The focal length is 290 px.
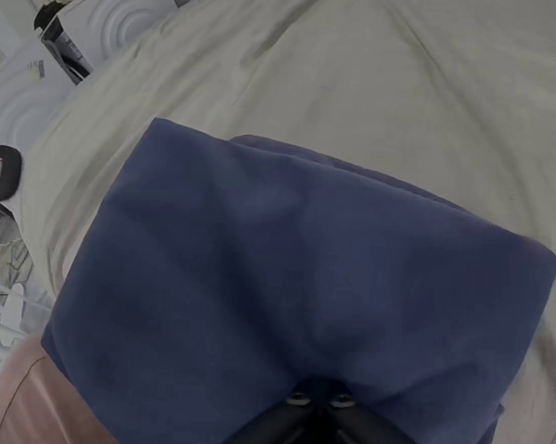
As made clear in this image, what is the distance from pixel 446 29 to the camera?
0.218m

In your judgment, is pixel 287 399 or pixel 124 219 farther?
pixel 124 219

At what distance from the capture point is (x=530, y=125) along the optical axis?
133mm

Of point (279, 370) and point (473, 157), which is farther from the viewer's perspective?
point (473, 157)

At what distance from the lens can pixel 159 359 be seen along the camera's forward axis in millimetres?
108

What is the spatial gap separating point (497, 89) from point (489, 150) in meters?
0.071

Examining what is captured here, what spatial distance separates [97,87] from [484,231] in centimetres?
82.9

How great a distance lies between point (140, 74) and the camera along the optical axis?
0.453 m

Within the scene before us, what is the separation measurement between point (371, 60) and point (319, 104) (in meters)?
0.073

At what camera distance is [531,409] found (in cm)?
6.6

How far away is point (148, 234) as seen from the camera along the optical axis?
0.411 ft

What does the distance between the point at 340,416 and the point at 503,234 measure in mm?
88

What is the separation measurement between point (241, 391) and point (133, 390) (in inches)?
2.01

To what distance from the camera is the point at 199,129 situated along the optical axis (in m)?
0.243

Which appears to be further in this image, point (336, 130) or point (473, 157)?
point (336, 130)

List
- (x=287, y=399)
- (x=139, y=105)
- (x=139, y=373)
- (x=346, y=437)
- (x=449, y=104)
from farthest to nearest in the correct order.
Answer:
(x=139, y=105)
(x=449, y=104)
(x=139, y=373)
(x=287, y=399)
(x=346, y=437)

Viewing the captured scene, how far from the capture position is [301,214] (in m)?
0.117

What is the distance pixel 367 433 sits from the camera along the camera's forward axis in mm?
62

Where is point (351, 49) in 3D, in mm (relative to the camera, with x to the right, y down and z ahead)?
(63, -166, 238)

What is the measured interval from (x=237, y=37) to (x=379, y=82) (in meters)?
0.253

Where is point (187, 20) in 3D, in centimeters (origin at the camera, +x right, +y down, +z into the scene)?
(-25.8, -54.2, 64.4)

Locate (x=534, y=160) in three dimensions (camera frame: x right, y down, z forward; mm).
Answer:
(146, -42, 121)

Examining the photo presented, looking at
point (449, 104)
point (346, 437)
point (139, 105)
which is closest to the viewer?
point (346, 437)
